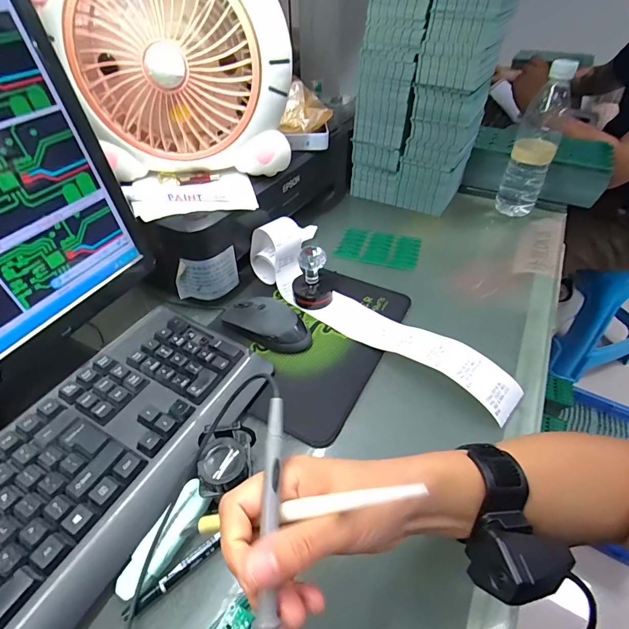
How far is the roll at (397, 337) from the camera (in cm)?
45.3
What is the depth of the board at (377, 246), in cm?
59.7
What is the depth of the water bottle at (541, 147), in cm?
61.8
